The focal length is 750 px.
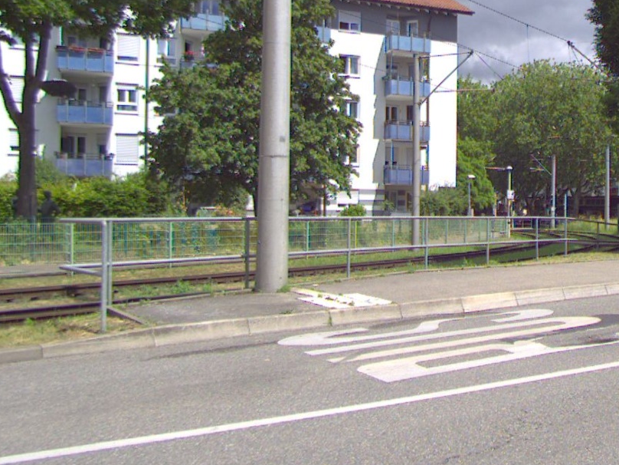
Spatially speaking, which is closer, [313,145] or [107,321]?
[107,321]

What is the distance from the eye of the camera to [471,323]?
8.23 m

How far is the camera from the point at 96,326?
25.4 ft

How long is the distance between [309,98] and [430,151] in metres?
23.1

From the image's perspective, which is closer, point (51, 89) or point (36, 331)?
point (36, 331)

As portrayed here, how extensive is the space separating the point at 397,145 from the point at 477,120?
54.1 ft

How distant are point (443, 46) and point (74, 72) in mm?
22361

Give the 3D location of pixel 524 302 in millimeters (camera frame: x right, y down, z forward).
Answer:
(2841, 904, 9727)

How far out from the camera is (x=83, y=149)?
45037mm

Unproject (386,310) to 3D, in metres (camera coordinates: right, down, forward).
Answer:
(0.96, 0.91, 9.22)

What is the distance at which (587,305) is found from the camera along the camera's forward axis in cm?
920

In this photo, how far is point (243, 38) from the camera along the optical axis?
2828 centimetres

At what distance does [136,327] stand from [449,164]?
1713 inches

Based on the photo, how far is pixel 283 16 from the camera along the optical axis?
10162 millimetres

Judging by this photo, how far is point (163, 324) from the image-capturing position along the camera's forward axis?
25.7ft

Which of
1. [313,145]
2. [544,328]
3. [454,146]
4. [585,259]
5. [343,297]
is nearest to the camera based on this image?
[544,328]

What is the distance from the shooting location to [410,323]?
8314 mm

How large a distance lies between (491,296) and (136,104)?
37.5 m

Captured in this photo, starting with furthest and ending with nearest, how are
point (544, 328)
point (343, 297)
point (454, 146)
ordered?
point (454, 146), point (343, 297), point (544, 328)

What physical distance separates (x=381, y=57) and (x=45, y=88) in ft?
63.6

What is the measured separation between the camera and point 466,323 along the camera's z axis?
8409 mm

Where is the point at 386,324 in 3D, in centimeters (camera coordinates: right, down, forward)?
(86, 98, 830)

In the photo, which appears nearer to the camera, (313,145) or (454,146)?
(313,145)
